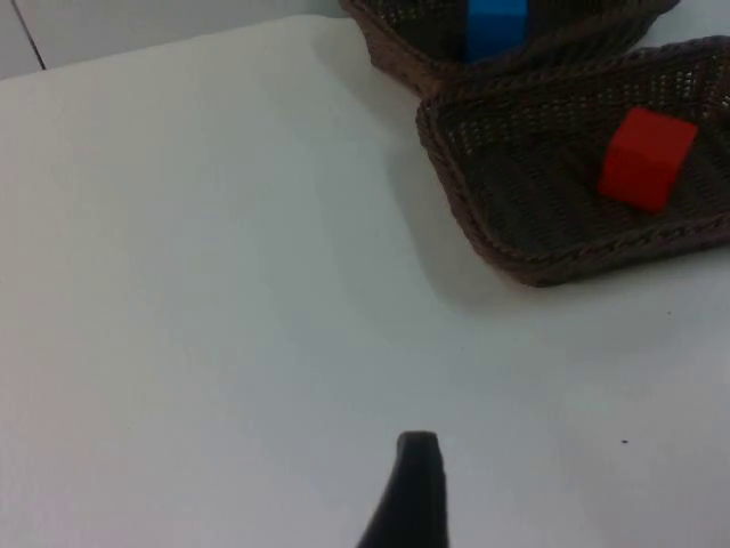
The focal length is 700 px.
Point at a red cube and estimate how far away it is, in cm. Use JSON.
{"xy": [647, 158], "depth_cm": 49.4}
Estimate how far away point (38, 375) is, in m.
0.474
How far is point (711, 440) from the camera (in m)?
0.425
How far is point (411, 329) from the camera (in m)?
0.485
